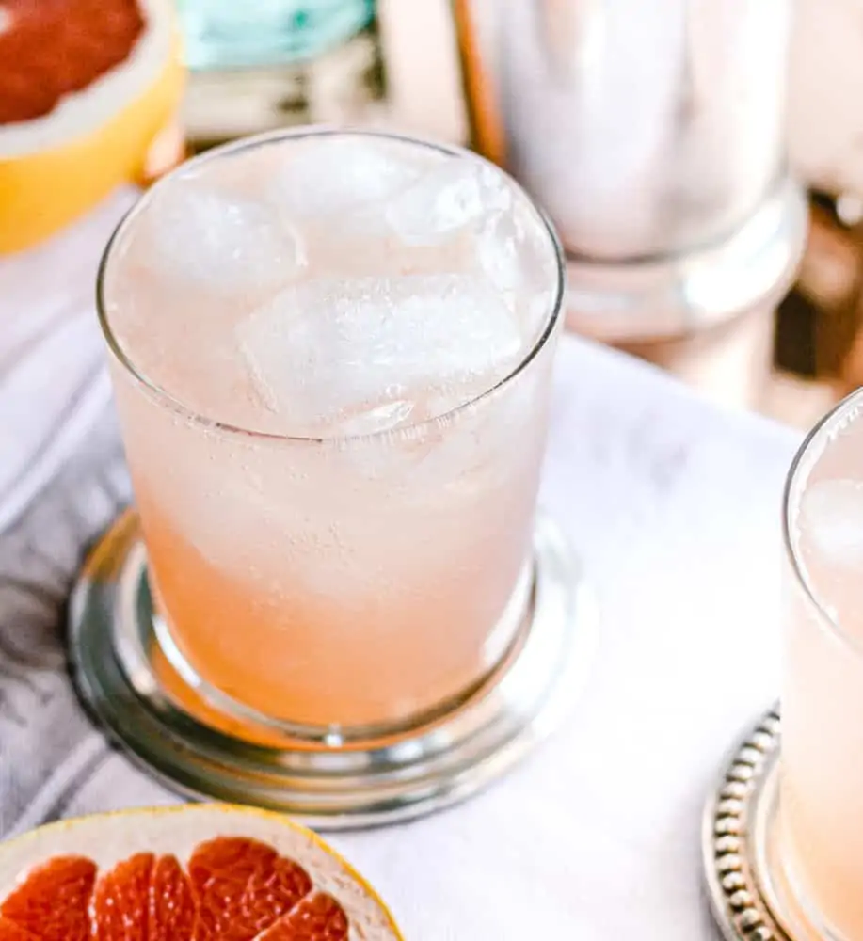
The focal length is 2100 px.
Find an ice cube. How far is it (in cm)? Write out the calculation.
Pixel: (375, 350)
Opposite edges: (248, 364), (519, 333)
Size in the image = √((519 - 248)² + (364 - 333)²) = 273 px
Physical size ≈ 4.7 cm
Distance from the camera = focal length · physical size / size in the image = 2100 · 4.7 / 273 = 36.2 cm
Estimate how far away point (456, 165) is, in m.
0.398
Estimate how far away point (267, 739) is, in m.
0.403
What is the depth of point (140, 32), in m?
0.496
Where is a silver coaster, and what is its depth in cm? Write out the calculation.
Pixel: (322, 767)
Opposite edges: (81, 695), (567, 710)
Size in the image = √((567 - 81)² + (710 - 695)²) = 486 px
Physical size ≈ 9.4 cm
Distance from the camera = focal length · physical size / size in the image = 2100 · 9.4 / 486 = 40.6 cm
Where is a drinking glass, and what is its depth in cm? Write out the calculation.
Pixel: (347, 496)
Opposite edges: (314, 129), (347, 741)
Size in the image = √((347 - 314)² + (741 - 129)²) = 613 px
Physical size ≈ 10.9 cm
Distance from the camera = focal length · physical size / size in the image = 2100 · 10.9 / 613 = 37.3 cm
